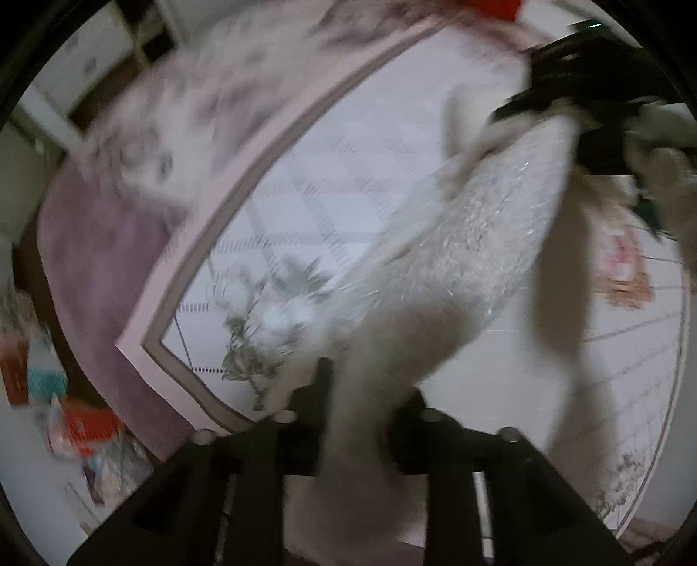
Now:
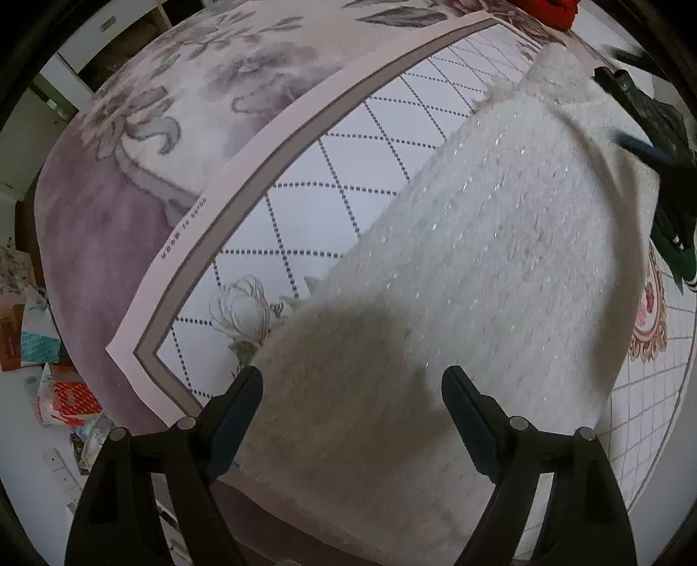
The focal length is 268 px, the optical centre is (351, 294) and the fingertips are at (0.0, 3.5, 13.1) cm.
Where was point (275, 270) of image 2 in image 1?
[257, 259]
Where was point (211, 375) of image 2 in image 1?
[210, 352]
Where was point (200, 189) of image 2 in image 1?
[192, 203]
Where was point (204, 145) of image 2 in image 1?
[193, 166]
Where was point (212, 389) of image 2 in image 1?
[210, 363]
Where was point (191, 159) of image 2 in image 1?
[183, 180]
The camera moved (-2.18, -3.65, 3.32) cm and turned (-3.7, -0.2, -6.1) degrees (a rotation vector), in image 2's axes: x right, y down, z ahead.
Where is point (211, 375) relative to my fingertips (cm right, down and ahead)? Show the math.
Same point in image 1: (210, 352)
Lens distortion: too large to triangulate
Depth by eye ~ 17.1 cm
Right of the camera ~ -10.2 cm
Down from the camera ~ 6.0 cm
Offset = (right, down, depth) - fingertips = (-10.2, 6.0, 17.1) - (0.0, 3.5, 13.1) = (-10.2, 2.5, 4.0) cm
Between the fingers? no
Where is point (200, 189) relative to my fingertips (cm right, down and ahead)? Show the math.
Same point in image 1: (192, 203)
Lens distortion: too large to triangulate
Depth by eye ~ 18.9 cm
Right of the camera ~ -12.9 cm
Down from the camera ~ -8.9 cm
Offset = (right, down, depth) - fingertips = (-12.9, -8.9, 18.9) - (0.0, 3.5, 13.1) = (-12.9, -12.4, 5.8) cm
Between the fingers? no
